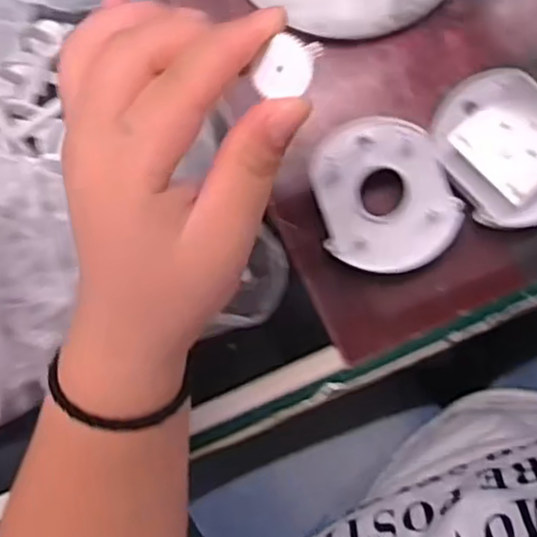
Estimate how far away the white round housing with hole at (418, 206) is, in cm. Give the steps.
Opposite edges: (385, 116), (385, 274)
Real span ≈ 7.6 cm
Span in the image = 274 - 116 = 158 px
Focal length ≈ 700 px
Distance = focal length × real span / span in the image = 700 × 7.6 / 158 = 33.7 cm
